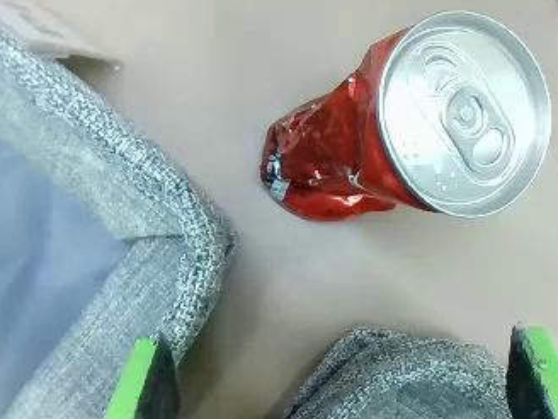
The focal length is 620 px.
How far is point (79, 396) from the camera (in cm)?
22.1
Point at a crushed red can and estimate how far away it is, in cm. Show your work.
Location: (439, 121)
Endpoints: (404, 30), (406, 204)
Size in pixels = √((406 - 404)² + (204 - 30)²) = 174 px
True size ≈ 4.3 cm
Distance from the camera = focal length × true size / size in pixels = 620 × 4.3 / 174 = 15.3 cm
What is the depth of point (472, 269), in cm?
26.7
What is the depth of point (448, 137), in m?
0.15
